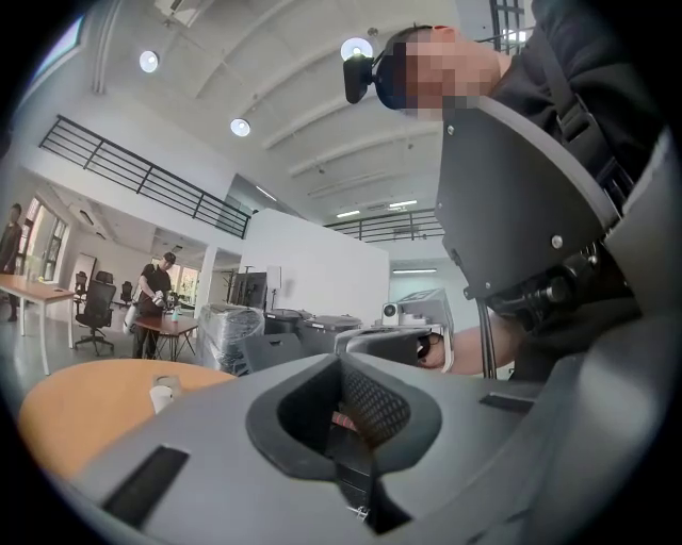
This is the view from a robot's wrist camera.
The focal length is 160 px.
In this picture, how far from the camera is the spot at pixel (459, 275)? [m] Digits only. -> 4.71
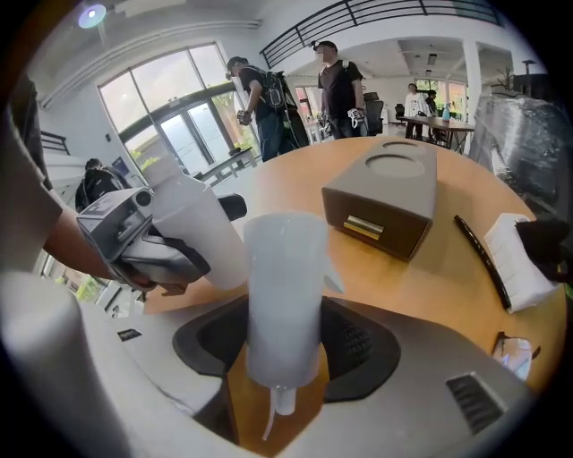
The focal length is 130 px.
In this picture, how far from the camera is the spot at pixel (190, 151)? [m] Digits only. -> 3.77
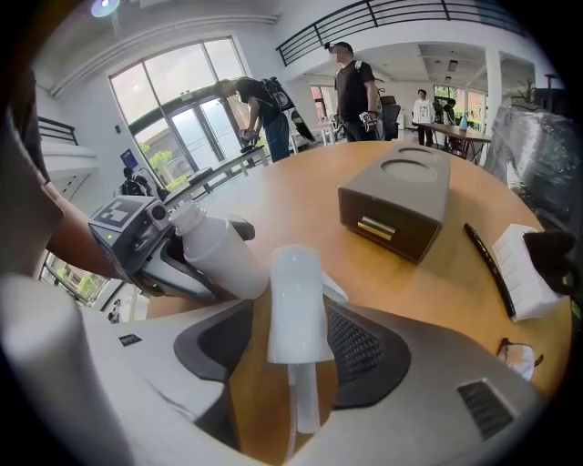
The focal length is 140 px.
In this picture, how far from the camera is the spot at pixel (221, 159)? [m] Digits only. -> 4.46
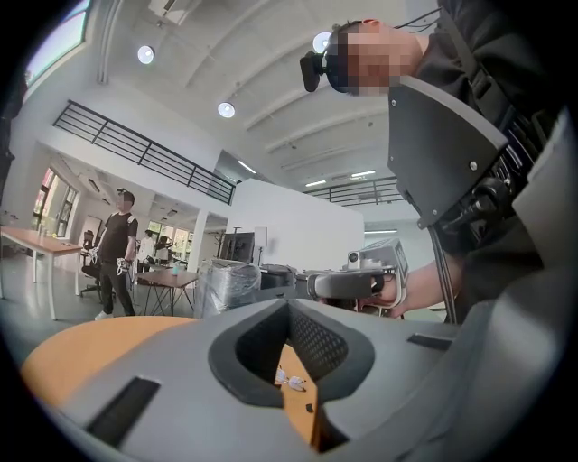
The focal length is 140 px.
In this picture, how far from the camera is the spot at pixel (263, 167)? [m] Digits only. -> 7.43
